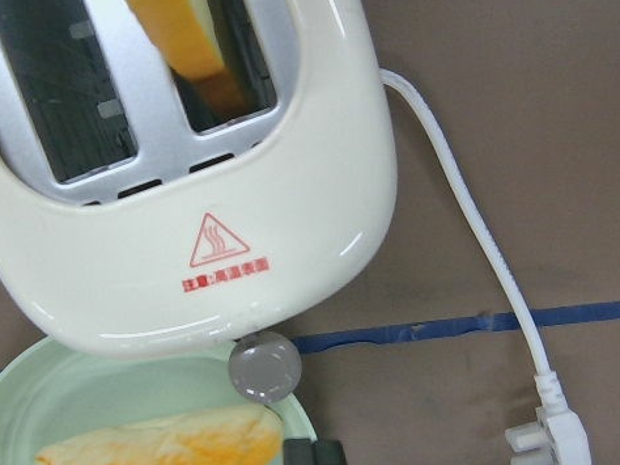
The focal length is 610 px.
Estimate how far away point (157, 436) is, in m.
0.304
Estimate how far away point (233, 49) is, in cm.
17.7
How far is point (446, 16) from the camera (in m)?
0.305
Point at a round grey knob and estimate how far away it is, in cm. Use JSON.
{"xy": [266, 363], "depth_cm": 19.4}
